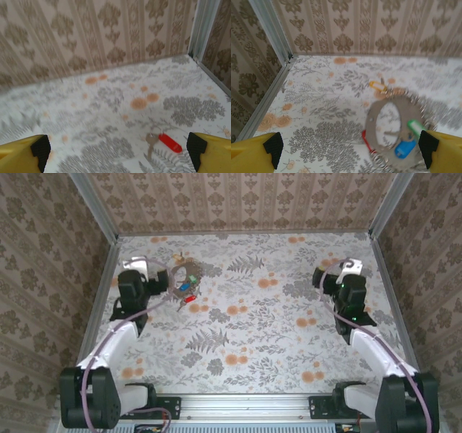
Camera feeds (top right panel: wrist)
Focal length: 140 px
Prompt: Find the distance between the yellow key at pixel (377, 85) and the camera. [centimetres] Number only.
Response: 37.3

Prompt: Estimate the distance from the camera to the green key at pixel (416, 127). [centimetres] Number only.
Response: 28.8

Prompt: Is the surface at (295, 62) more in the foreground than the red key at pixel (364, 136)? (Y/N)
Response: N

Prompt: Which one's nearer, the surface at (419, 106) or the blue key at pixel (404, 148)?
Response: blue key at pixel (404, 148)

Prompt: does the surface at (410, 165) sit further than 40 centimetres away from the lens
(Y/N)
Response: N

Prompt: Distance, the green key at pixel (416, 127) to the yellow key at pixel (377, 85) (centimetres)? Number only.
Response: 13.7

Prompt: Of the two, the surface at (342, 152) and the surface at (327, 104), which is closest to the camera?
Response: surface at (342, 152)

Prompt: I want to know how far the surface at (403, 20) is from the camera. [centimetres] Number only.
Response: 40.2

